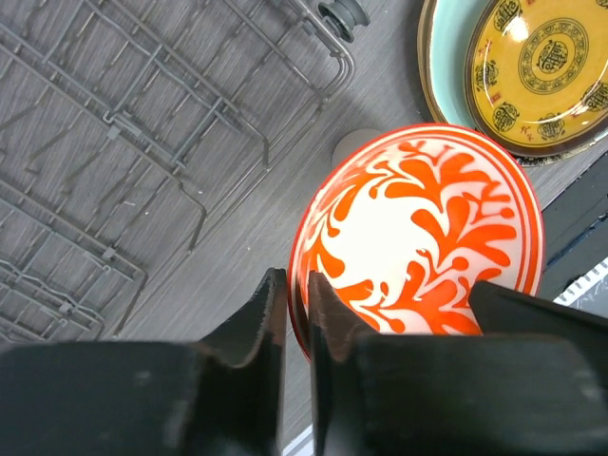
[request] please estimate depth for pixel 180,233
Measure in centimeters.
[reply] I'd estimate 36.2 centimeters.
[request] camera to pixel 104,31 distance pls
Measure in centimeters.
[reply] Roughly 28.4 centimeters.
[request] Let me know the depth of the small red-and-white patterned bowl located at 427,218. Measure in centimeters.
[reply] Estimated at 18.4 centimeters.
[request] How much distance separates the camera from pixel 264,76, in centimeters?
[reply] Maybe 30.7 centimeters.
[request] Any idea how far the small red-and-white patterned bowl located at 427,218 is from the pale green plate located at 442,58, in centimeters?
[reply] Roughly 16.4 centimeters.
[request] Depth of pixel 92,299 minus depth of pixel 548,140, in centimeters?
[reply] 6.9 centimeters more distance.
